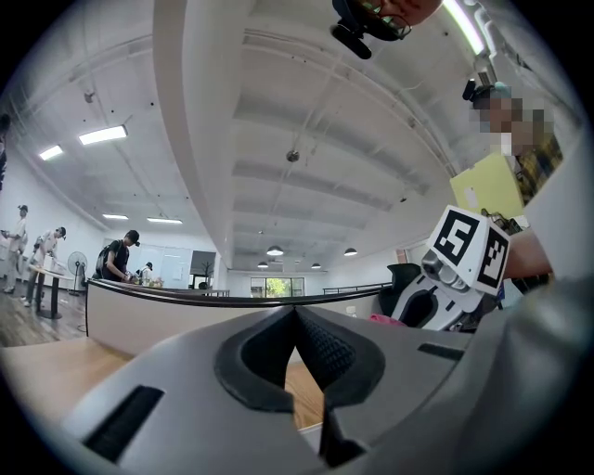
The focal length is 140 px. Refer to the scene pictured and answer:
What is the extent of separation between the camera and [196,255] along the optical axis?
4.186m

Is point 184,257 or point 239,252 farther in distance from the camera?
point 239,252

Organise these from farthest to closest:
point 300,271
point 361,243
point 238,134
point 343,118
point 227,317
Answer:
point 300,271 → point 361,243 → point 238,134 → point 343,118 → point 227,317

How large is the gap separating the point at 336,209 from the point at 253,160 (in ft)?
10.132

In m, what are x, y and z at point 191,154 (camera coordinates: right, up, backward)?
(-0.917, 0.762, -0.981)

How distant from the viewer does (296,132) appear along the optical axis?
2092 mm

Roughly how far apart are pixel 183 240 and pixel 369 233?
7120mm

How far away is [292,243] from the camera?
6.363m

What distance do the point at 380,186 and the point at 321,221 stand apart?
2288 mm

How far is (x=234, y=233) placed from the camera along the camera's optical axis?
531.5 centimetres

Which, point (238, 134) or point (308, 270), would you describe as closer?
point (238, 134)

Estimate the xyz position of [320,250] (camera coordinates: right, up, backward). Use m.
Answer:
(1.316, -0.592, -6.732)

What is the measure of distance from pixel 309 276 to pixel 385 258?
3.340 meters

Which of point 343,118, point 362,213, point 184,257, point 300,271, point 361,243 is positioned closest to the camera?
point 343,118

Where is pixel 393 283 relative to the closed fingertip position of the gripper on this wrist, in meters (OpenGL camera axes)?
(0.545, -0.195, -0.554)

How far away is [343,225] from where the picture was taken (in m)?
5.380

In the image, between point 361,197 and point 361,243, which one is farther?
point 361,243

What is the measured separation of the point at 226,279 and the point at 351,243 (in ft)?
18.550

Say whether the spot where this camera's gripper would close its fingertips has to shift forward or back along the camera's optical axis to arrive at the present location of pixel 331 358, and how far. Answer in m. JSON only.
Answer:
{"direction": "back", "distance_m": 0.048}

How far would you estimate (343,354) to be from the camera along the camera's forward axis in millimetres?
55

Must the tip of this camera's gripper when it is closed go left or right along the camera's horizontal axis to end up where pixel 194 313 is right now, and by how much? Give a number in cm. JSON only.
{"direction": "left", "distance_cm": 36.0}

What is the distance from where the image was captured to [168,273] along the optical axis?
3.610 meters

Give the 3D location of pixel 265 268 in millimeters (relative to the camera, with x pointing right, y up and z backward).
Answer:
(-1266, -1358, -6233)

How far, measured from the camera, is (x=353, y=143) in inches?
94.95

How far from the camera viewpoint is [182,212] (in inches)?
145.57

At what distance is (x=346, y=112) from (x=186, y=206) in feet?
14.976

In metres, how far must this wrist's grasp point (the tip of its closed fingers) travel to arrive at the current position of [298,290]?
6.503
